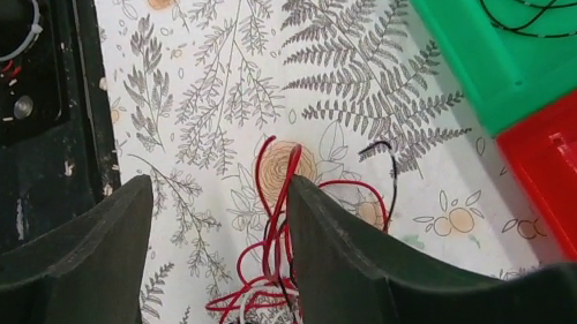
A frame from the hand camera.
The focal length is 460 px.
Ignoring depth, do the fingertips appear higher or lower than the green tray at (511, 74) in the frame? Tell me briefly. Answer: The fingertips are lower in the frame.
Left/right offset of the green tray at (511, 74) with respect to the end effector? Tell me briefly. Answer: Estimate: 5.2 inches to the right.
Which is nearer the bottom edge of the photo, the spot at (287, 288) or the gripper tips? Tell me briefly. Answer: The spot at (287, 288) is closer to the bottom edge than the gripper tips.
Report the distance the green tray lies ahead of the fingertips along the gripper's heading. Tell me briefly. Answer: Still 2.7 inches.
